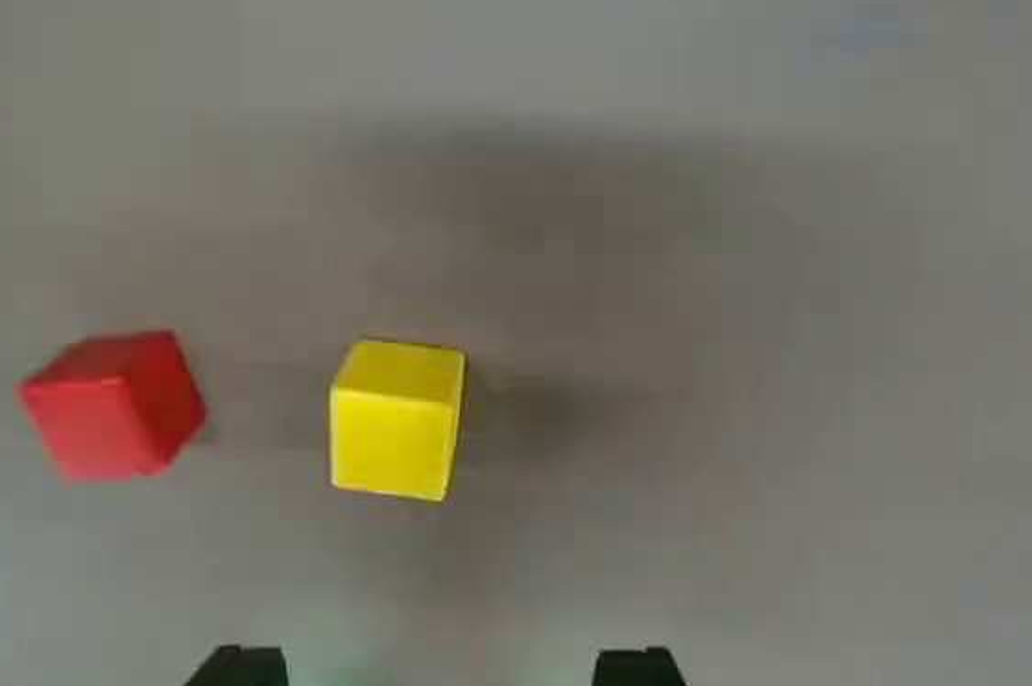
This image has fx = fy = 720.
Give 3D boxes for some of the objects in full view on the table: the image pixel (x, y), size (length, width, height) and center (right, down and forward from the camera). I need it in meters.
yellow cube: [394, 408]; [0.051, 0.048, 0.053]; [-0.049, 0.029, 0.307] m
red cube: [109, 406]; [0.049, 0.048, 0.051]; [-0.174, 0.023, 0.311] m

